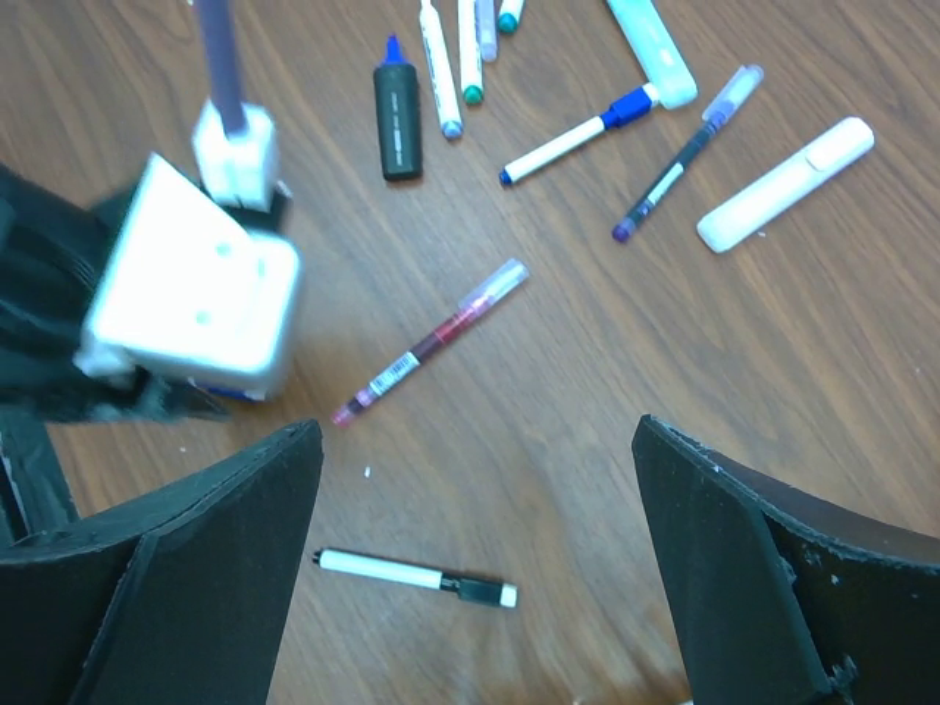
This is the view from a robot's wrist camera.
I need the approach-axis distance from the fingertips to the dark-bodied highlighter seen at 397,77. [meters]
0.284 m
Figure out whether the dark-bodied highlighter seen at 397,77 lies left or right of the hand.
left
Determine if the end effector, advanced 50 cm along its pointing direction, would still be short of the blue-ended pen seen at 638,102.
no
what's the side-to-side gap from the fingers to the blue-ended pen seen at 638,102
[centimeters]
right 9.7 cm
